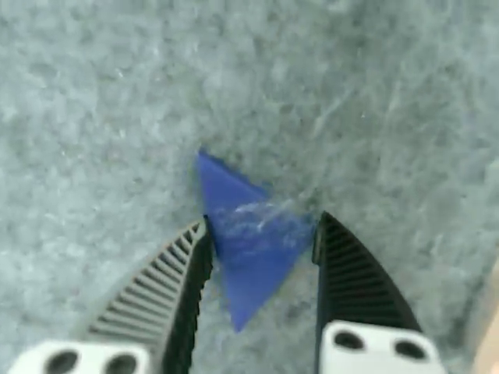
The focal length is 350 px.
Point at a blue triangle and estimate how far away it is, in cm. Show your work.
Pixel: (260, 241)
Edge pixels: (214, 242), (304, 220)
Apparent size = sqrt((304 - 214)^2 + (242 - 220)^2) = 93 px
Physical size ≈ 3.1 cm
Distance from the camera = focal length * physical size / apparent size = 350 * 3.1 / 93 = 11.7 cm
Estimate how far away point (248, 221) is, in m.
0.115
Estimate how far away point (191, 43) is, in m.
0.103
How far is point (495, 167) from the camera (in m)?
0.123
